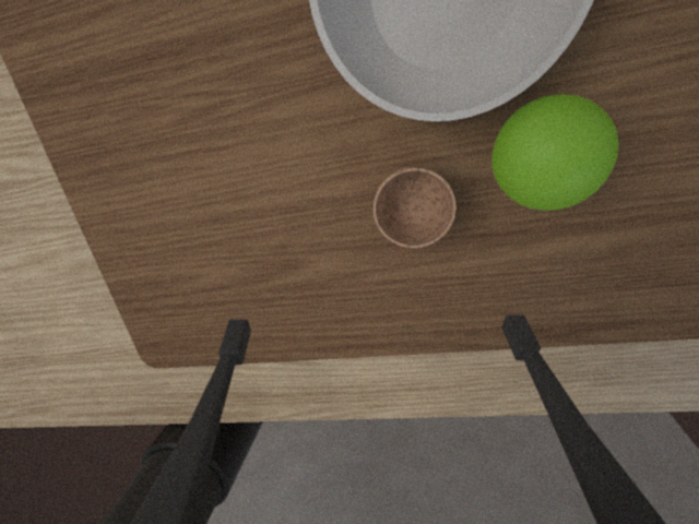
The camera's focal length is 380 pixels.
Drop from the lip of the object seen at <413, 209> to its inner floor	1 inch
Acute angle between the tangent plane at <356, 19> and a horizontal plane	47°
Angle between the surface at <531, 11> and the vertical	44°
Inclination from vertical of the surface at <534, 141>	52°
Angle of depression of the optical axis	65°
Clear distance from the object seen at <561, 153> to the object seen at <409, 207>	1 inch
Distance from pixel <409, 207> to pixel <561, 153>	4 inches
